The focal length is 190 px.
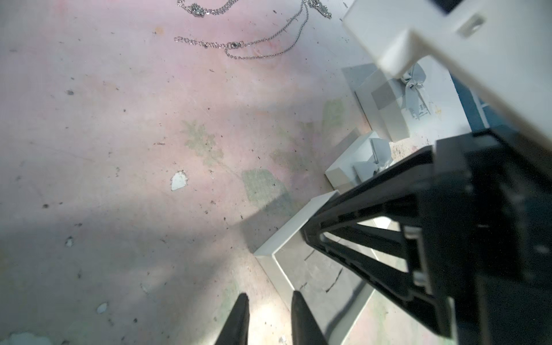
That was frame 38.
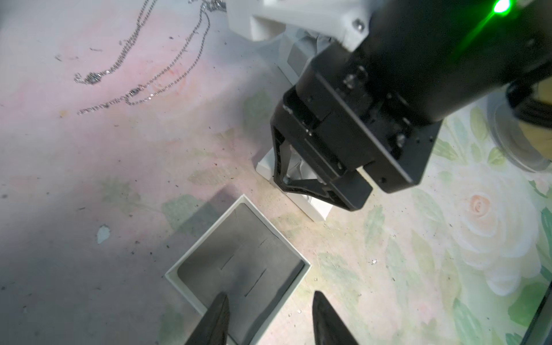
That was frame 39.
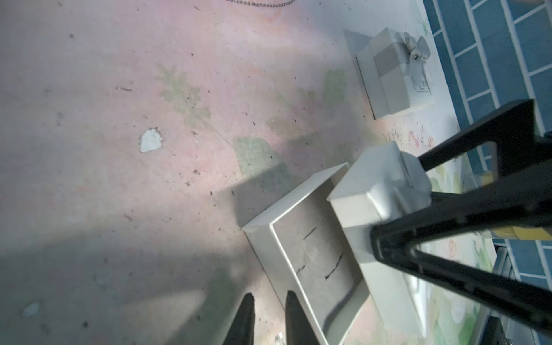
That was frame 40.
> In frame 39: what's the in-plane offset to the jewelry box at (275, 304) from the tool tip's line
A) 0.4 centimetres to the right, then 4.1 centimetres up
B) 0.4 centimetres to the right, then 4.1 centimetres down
B
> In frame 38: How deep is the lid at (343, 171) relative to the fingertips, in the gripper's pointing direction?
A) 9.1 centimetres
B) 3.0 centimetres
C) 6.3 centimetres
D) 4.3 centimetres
A
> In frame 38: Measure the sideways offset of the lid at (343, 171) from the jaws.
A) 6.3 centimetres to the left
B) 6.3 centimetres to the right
B
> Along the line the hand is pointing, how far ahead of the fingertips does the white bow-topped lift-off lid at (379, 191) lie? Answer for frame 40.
1.2 centimetres
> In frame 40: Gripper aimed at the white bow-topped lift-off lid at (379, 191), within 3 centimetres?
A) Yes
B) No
B
